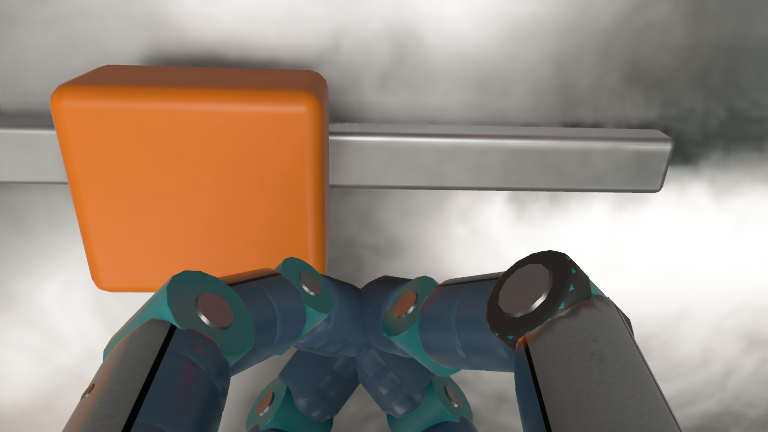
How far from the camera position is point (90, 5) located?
0.240m

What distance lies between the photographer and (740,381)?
0.361 metres

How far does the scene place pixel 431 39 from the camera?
9.98 inches

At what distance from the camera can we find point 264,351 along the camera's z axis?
0.084 meters

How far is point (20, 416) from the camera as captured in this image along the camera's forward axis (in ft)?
1.133

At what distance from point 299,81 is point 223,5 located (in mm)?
68

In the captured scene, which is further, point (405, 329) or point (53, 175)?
point (53, 175)

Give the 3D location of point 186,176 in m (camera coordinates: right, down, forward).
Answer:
(-0.075, -0.015, 0.204)

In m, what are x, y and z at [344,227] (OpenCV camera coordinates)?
(-0.022, 0.006, 0.296)

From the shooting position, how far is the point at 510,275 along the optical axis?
79 millimetres

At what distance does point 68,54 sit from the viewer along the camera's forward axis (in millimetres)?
249

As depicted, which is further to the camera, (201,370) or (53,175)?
(53,175)

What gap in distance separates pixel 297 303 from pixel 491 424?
31.7 cm

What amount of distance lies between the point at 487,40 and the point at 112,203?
180 mm

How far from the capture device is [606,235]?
30.6cm

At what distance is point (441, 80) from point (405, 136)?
0.114 ft

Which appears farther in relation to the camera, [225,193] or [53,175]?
[53,175]

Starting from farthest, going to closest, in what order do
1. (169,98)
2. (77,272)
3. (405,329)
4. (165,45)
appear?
(77,272)
(165,45)
(169,98)
(405,329)

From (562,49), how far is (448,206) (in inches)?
3.83

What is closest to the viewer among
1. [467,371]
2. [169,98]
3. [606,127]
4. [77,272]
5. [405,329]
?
[405,329]

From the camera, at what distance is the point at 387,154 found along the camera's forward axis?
0.842ft

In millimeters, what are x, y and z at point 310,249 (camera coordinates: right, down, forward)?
(-30, 14, 221)

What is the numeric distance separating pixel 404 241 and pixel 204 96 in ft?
0.473
